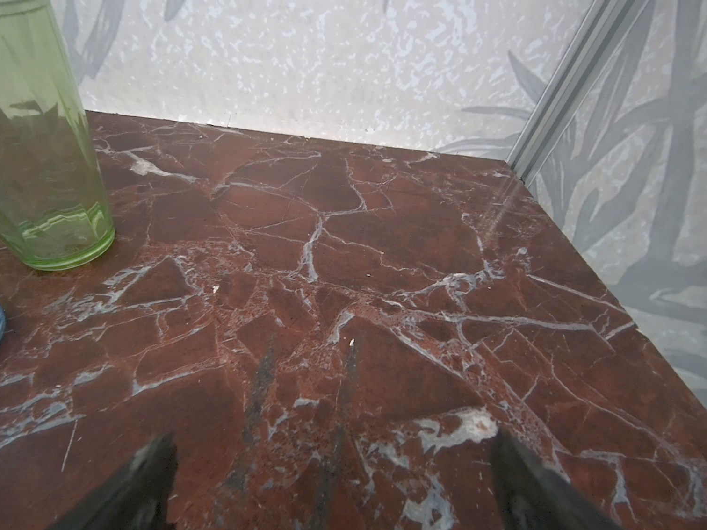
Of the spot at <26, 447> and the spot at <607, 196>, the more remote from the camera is the spot at <607, 196>.
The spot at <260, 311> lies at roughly 0.214 m from the camera.
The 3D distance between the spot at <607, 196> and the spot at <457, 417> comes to 0.325 m.
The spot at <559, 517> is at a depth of 0.069 m.
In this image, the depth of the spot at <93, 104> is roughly 0.371 m.
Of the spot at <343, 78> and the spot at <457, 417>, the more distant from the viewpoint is the spot at <343, 78>.
